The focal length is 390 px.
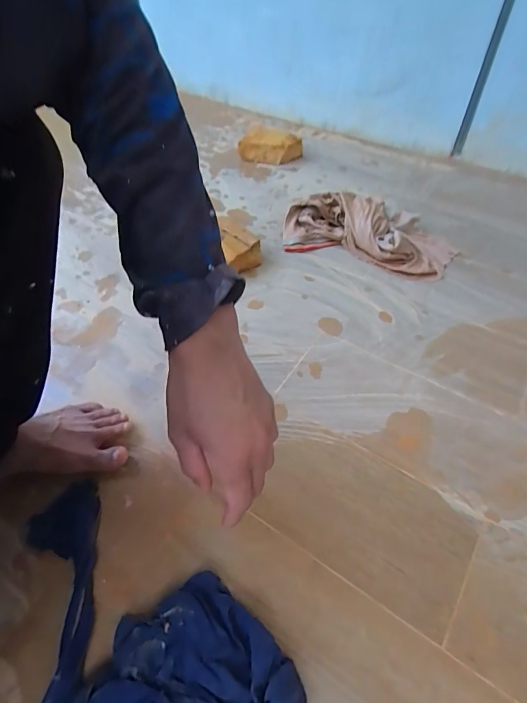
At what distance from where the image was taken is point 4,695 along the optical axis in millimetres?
379

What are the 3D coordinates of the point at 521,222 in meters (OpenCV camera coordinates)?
(0.527, -0.263, 0.799)

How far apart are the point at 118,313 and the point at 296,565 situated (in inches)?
19.38

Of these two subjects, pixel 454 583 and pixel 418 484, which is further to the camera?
pixel 418 484

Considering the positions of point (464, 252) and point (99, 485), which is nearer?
point (99, 485)

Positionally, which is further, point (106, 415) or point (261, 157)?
point (261, 157)

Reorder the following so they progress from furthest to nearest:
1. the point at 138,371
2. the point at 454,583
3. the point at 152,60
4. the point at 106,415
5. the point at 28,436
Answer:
the point at 138,371
the point at 106,415
the point at 28,436
the point at 454,583
the point at 152,60

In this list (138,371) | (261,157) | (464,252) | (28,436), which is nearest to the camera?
(28,436)

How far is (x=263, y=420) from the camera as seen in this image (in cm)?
30.9

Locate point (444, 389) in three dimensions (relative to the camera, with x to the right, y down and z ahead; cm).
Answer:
(26.7, 5.6, 57.5)

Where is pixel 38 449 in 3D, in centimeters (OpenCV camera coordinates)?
(-27.7, 12.0, 48.1)

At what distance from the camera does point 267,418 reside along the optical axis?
1.032 ft

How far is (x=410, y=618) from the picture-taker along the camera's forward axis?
0.402m

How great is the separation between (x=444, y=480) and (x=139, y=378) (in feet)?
1.479

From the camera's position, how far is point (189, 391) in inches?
11.14

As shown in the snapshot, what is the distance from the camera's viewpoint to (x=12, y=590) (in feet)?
1.416

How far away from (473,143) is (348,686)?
1.074 m

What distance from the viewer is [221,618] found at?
38.7cm

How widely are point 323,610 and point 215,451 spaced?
25.6 centimetres

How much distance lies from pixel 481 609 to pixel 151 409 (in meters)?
0.456

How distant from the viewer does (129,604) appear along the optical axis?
416 mm

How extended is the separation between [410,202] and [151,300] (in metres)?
0.774

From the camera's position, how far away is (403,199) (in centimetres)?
86.5
